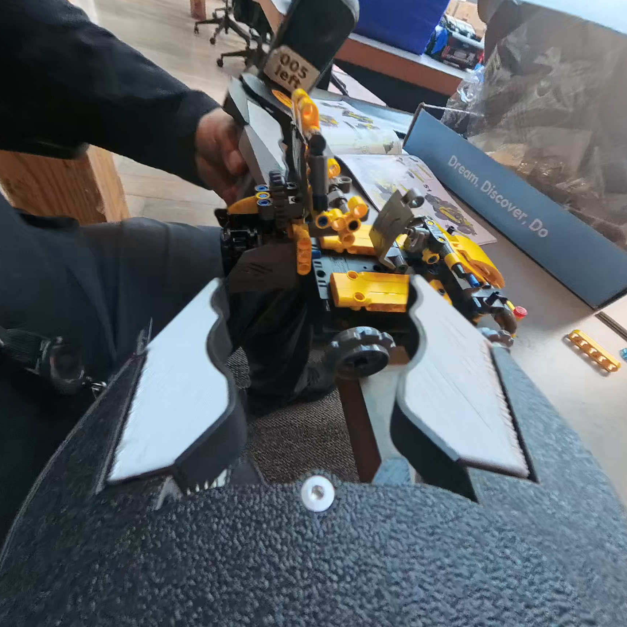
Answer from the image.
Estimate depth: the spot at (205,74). 247.2 centimeters
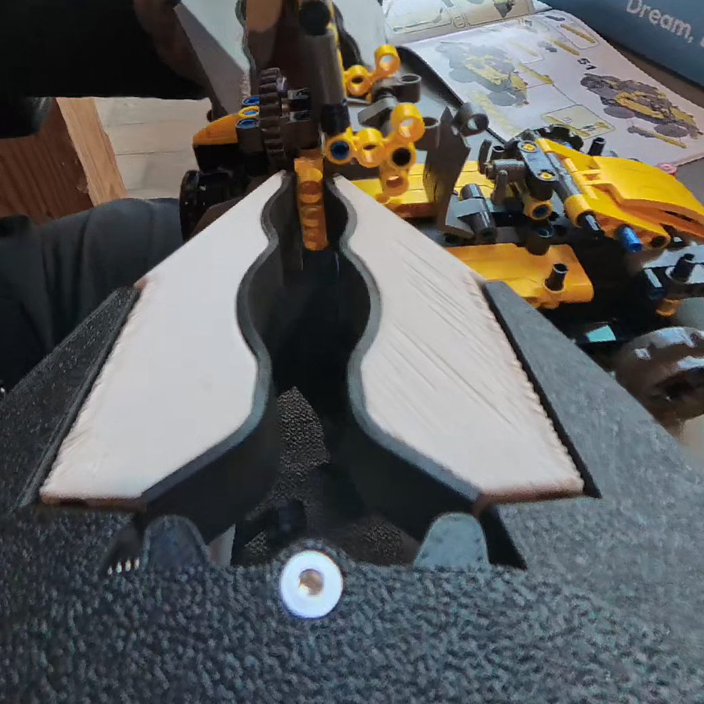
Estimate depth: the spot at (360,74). 15.3 centimeters
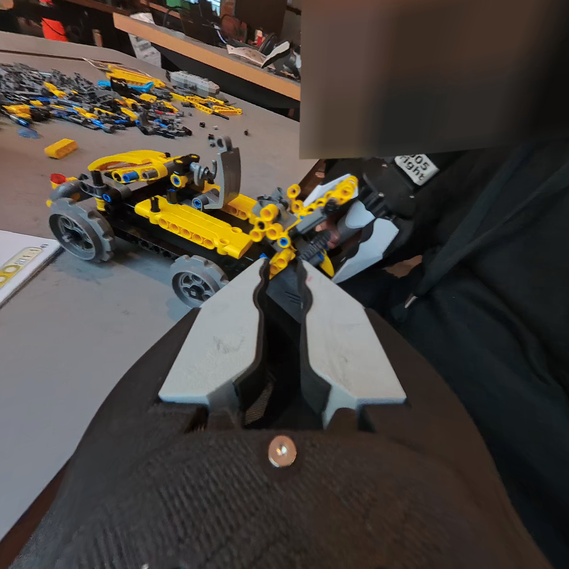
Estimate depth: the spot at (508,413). 14.5 centimeters
